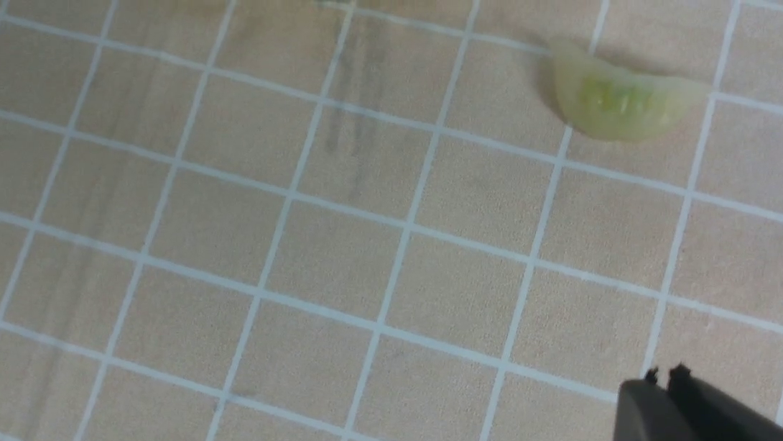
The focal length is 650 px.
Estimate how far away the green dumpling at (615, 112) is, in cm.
24.6
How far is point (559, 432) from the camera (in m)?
0.23
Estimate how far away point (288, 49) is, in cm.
26.6
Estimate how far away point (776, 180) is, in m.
0.24
